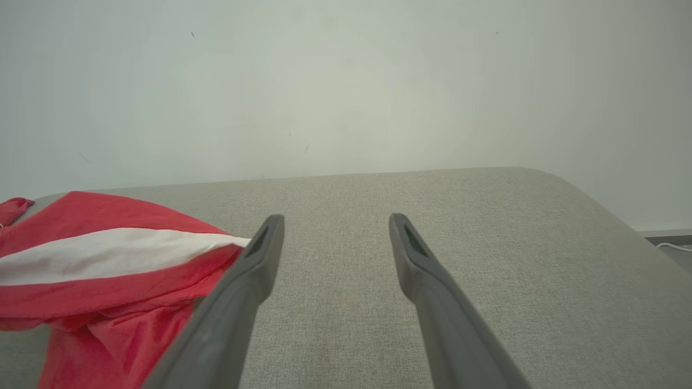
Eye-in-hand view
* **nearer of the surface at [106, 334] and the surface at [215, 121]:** The surface at [106, 334].
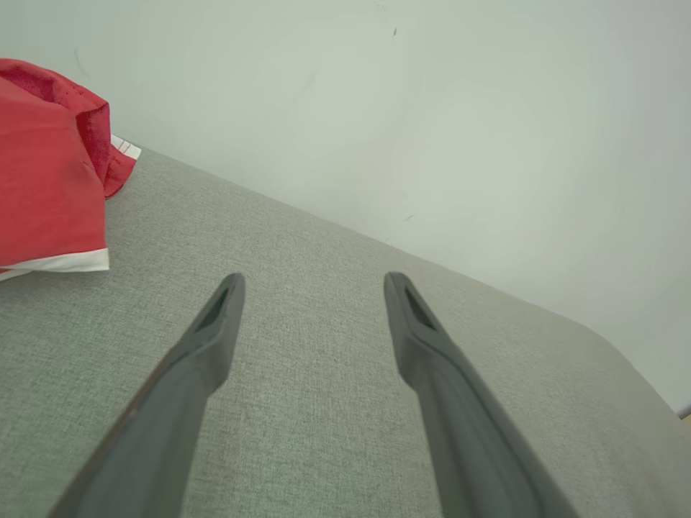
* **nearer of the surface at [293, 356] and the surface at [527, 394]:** The surface at [293, 356].
